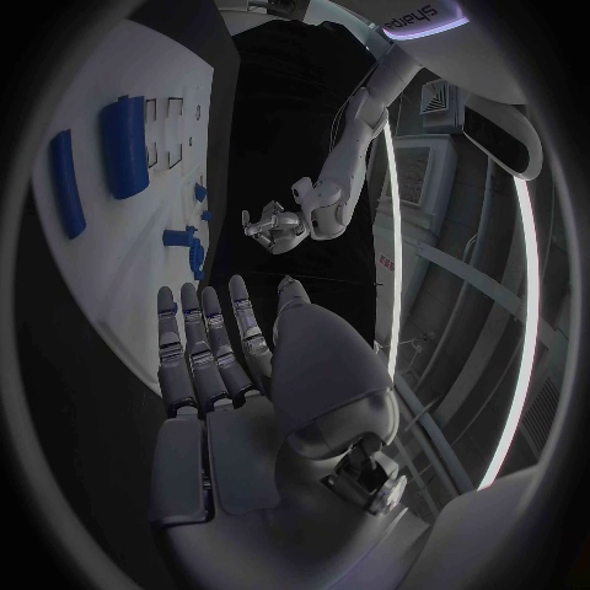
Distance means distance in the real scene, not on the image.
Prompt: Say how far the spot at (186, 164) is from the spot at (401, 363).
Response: roughly 306 cm

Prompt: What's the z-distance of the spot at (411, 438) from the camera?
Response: roughly 174 cm

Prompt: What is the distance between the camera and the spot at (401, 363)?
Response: roughly 227 cm

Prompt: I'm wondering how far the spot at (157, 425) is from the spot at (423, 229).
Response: roughly 275 cm

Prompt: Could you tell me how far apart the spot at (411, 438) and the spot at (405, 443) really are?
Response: roughly 13 cm

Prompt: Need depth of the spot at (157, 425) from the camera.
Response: roughly 14 cm

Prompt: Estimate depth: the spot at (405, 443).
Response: roughly 179 cm

